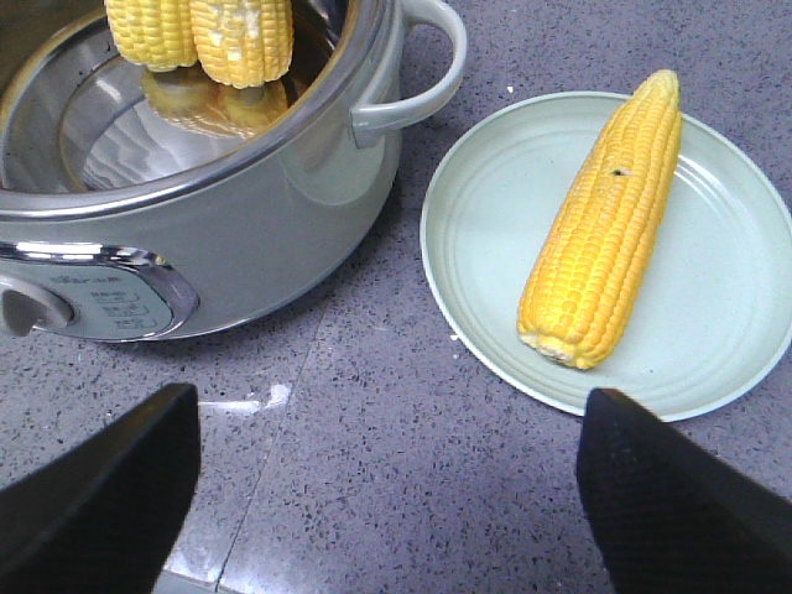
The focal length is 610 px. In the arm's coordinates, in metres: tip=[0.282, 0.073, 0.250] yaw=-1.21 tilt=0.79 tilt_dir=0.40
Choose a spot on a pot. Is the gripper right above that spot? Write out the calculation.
Pot: pixel (177, 204)
Going straight down, the gripper lands at: (404, 503)
Gap right in the image ≈ -0.081 m
Gap up in the image ≈ 0.091 m
Image right, in the arm's axes = (cos(yaw), sin(yaw)) = (cos(-1.21), sin(-1.21)) = (0.353, -0.936)
Image up, in the arm's axes = (-sin(yaw), cos(yaw)) = (0.936, 0.353)
Move = gap right × image right + gap up × image up = -0.081 × (0.353, -0.936) + 0.091 × (0.936, 0.353) = (0.057, 0.108) m
Target = tip + move = (0.282, 0.073) + (0.057, 0.108) = (0.339, 0.181) m
Distance to move = √(0.057² + 0.108²) = 0.122 m
Lined up (within 0.02 m)? 0.122 ≥ 0.02, so no
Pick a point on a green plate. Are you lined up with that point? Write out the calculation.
Green plate: pixel (708, 333)
Going straight down, the gripper lands at: (404, 503)
Gap right in the image ≈ 0.157 m
Gap up in the image ≈ 0.084 m
Image right, in the arm's axes = (cos(yaw), sin(yaw)) = (cos(-1.21), sin(-1.21)) = (0.353, -0.936)
Image up, in the arm's axes = (-sin(yaw), cos(yaw)) = (0.936, 0.353)
Move = gap right × image right + gap up × image up = 0.157 × (0.353, -0.936) + 0.084 × (0.936, 0.353) = (0.134, -0.117) m
Target = tip + move = (0.282, 0.073) + (0.134, -0.117) = (0.416, -0.044) m
Distance to move = √(0.134² + (-0.117)²) = 0.178 m
Lined up (within 0.02 m)? 0.178 ≥ 0.02, so no
